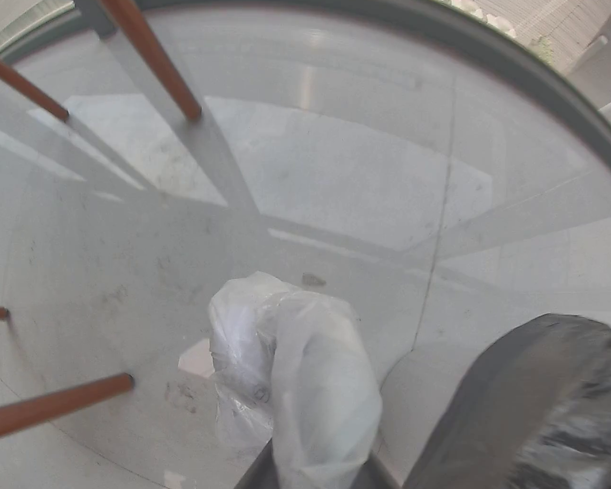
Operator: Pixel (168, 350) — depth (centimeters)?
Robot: 30.5 centimeters
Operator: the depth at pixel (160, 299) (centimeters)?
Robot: 31.9 centimeters
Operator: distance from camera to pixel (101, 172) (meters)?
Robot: 0.357 meters
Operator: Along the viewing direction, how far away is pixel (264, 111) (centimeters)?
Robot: 37.6 centimeters
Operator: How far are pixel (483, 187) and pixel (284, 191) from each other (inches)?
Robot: 12.9 inches
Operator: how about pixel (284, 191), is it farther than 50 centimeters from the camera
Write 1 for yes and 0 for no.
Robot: 0
